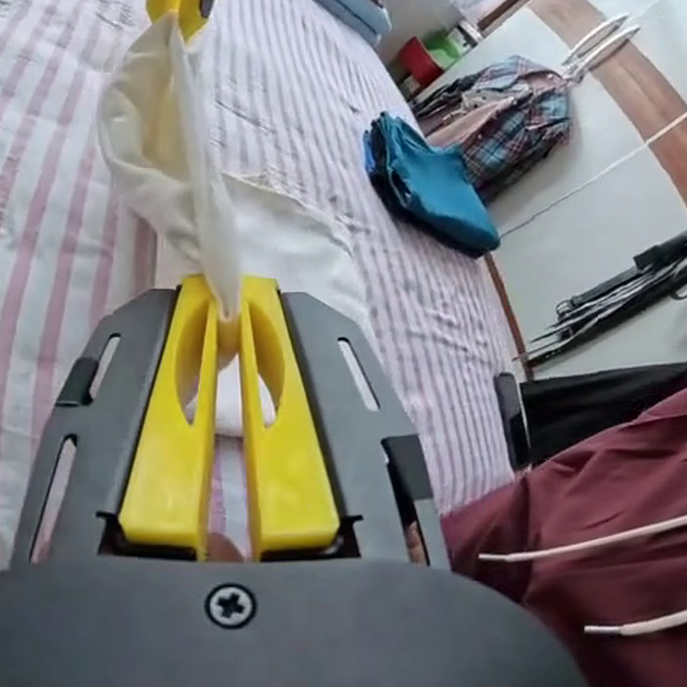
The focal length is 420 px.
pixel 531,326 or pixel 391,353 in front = pixel 391,353
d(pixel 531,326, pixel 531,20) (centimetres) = 116
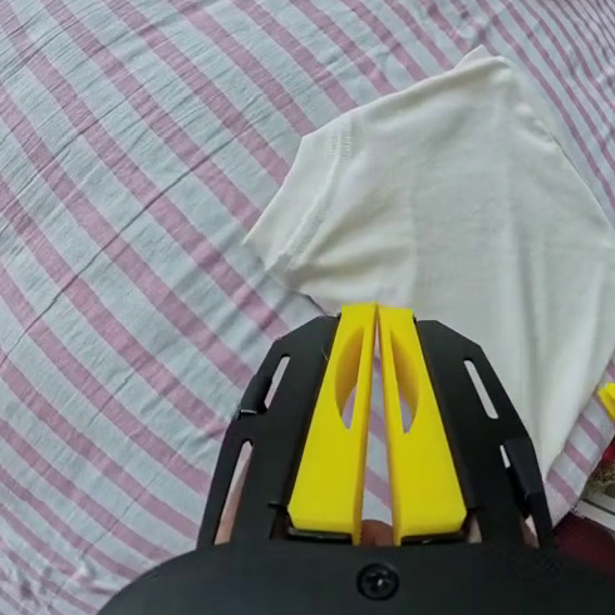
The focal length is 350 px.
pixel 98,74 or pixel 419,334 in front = pixel 419,334
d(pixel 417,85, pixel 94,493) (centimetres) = 29
